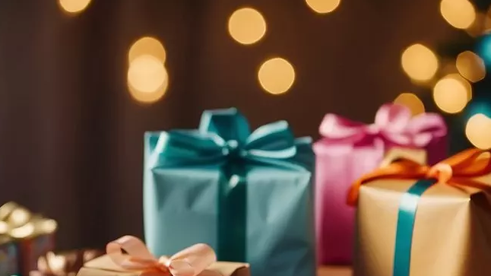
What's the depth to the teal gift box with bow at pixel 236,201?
6.1 feet.
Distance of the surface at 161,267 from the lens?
It's 5.4 feet away.
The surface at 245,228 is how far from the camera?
Depth: 6.1 feet.
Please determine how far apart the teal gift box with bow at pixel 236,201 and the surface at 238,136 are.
Somewhere around 0.3 feet.
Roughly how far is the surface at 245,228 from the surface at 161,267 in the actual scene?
Straight line: 0.7 feet.
